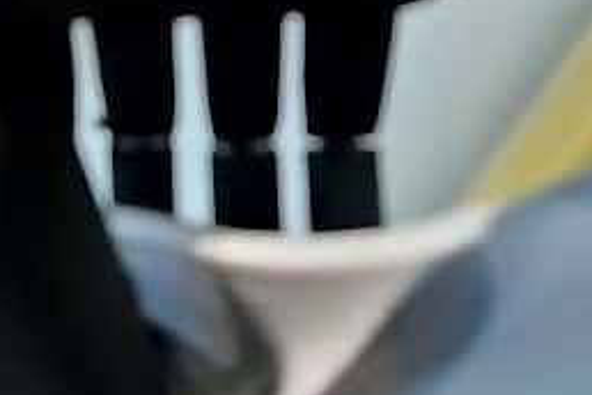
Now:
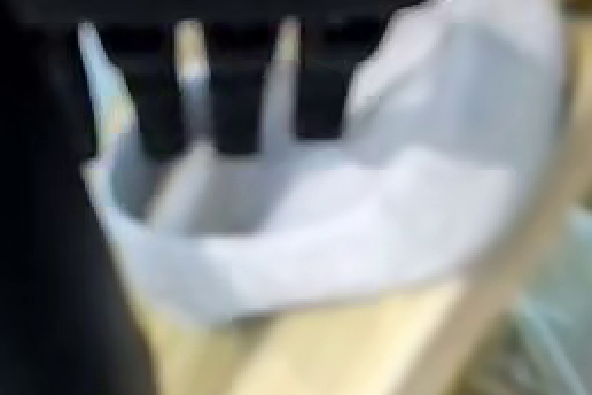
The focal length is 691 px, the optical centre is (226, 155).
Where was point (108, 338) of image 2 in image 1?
on the gripper
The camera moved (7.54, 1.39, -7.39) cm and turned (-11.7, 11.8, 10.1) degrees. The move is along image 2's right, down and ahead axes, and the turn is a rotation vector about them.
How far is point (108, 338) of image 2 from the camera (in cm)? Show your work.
Same point in image 1: it moves with the camera, so can't triangulate
Depth ≈ 7.7 cm
